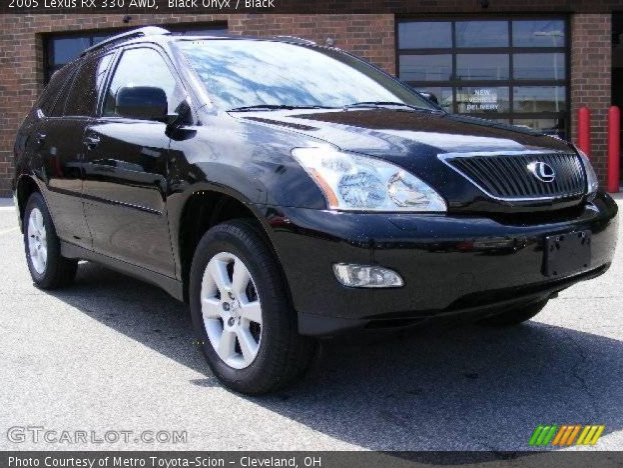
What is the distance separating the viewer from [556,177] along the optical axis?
10.7 ft

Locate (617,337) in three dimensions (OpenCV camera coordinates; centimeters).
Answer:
(163, 55, 413)

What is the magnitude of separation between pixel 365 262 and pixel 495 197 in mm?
613

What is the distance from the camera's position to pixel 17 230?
30.6 feet

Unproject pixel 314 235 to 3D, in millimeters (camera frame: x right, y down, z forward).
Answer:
(13, 6, 2881)

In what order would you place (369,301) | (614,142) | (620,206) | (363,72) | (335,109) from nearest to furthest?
(369,301), (335,109), (363,72), (620,206), (614,142)

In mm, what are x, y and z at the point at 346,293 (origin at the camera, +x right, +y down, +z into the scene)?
(130, 217, 2832)

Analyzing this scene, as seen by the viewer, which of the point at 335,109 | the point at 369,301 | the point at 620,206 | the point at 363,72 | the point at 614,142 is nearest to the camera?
the point at 369,301

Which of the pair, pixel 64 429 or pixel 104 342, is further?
pixel 104 342

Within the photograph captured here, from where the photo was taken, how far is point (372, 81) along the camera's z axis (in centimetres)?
452

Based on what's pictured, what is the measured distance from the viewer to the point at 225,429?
298 centimetres

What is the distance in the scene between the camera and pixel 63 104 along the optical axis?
17.3 feet

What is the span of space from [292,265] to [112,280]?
131 inches

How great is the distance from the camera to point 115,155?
13.7ft

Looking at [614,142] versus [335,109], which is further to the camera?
[614,142]

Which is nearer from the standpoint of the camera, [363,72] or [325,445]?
[325,445]

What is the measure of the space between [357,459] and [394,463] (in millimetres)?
131

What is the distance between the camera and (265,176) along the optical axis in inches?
122

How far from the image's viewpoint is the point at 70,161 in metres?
4.76

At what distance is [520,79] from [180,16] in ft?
19.4

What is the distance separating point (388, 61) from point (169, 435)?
10.9m

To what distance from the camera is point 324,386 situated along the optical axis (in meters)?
3.45

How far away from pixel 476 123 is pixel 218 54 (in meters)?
1.41
